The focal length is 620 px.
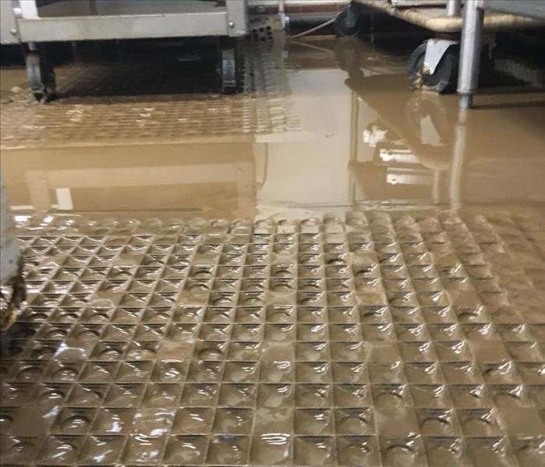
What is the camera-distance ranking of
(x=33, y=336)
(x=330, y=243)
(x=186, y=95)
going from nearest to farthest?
(x=33, y=336)
(x=330, y=243)
(x=186, y=95)

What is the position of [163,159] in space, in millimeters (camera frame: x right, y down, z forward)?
(-295, -200, 1688)

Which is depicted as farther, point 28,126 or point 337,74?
point 337,74

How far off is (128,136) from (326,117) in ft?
2.11

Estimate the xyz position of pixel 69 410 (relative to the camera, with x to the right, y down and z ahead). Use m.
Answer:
(-0.25, 0.22, 0.78)

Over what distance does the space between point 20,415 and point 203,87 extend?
1.96 m

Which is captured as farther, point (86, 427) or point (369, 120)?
point (369, 120)

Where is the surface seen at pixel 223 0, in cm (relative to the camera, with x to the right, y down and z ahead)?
(-24, -113, 303)

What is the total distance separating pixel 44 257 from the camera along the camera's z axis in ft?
3.85

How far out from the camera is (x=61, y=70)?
123 inches

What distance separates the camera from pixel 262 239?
1.22 metres

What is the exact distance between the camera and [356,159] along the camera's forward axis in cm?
164

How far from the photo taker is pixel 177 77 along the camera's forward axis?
2.79 meters

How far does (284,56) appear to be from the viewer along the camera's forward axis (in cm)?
338

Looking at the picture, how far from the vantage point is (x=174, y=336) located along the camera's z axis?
0.93 metres

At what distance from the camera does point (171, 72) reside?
291 centimetres

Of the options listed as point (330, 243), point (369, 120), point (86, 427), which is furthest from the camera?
point (369, 120)

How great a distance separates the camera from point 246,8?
222 cm

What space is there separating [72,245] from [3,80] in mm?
2087

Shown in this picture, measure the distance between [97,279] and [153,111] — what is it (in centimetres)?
121

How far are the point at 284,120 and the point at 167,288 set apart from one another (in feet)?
3.59

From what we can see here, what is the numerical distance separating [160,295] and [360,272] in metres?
0.35

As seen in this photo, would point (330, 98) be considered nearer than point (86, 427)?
No
